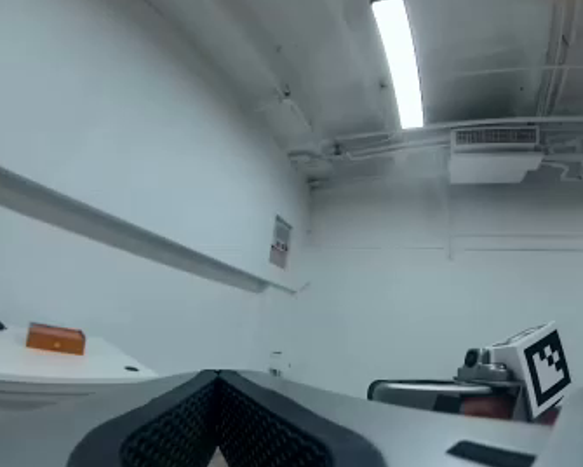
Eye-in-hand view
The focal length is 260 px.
[INFO] camera range to pixel column 131, row 39: 1.33 meters
[INFO] the box seen at column 56, row 340 distance from lens: 0.72 meters
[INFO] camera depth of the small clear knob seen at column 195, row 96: not in frame
[INFO] estimated depth of pixel column 366, row 251: 3.32 meters
